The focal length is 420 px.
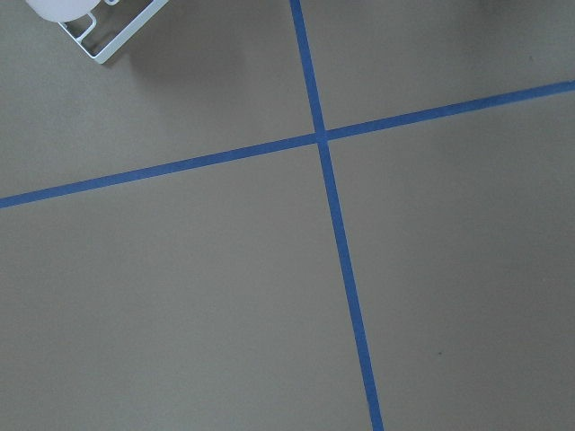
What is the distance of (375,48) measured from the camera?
1.331 feet

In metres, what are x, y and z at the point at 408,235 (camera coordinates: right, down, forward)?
(0.114, 0.017, 0.395)

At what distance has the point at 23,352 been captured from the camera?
1.390 ft

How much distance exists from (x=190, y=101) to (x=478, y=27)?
287mm

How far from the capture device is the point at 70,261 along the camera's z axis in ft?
1.39

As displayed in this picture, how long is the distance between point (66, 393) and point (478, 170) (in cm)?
45.8

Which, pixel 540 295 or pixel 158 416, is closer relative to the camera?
pixel 540 295

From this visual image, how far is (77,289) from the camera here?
0.42 m

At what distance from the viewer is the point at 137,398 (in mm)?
412

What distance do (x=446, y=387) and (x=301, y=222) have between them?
0.669 ft

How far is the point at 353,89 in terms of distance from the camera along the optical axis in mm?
406

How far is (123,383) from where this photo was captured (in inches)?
16.28

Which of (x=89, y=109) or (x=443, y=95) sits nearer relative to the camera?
(x=443, y=95)

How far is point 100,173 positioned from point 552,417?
490mm

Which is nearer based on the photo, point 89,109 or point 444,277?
point 444,277

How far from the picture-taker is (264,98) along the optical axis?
0.41 metres

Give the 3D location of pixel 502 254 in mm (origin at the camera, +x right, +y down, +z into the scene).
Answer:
(199, 34, 387)

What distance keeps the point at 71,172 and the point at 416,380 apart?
396mm

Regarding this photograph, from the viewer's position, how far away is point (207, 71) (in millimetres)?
420

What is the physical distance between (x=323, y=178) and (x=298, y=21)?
0.517 ft

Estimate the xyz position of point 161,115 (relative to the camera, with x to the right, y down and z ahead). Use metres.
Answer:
(-0.128, -0.104, 0.422)
